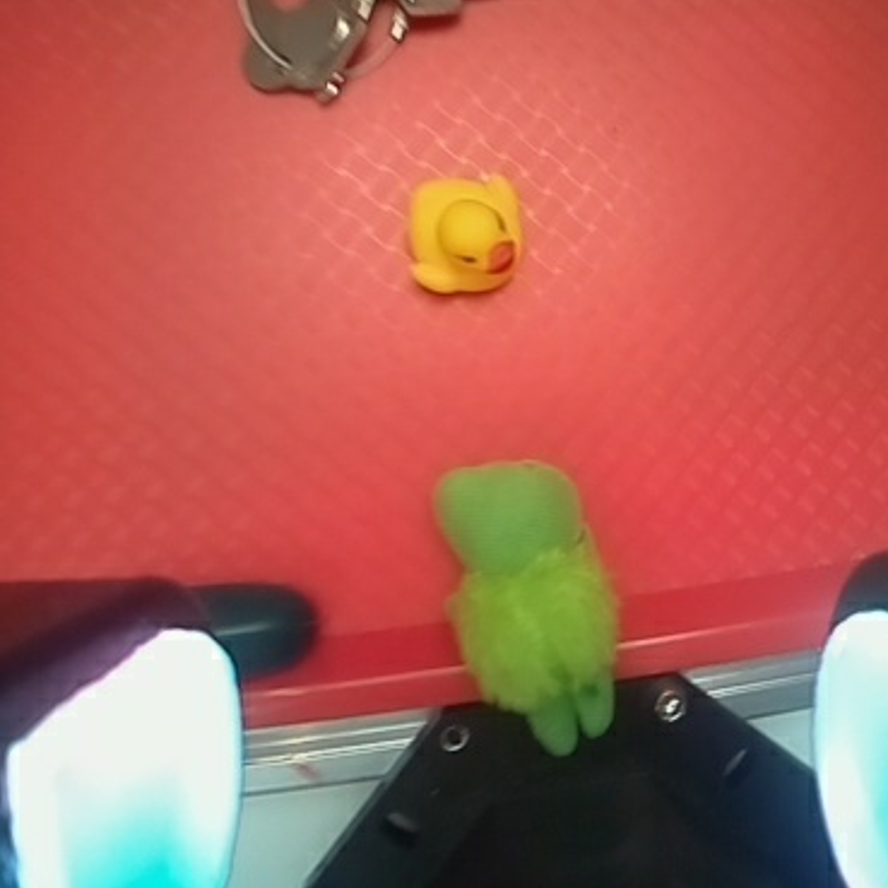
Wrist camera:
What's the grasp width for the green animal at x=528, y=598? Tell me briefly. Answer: To grasp the green animal at x=528, y=598, the gripper must open about 4.0 cm.
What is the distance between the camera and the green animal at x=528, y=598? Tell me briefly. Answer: From the lens, the green animal at x=528, y=598 is about 19.2 cm away.
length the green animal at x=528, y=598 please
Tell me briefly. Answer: At its longest, the green animal at x=528, y=598 measures roughly 7.5 cm.
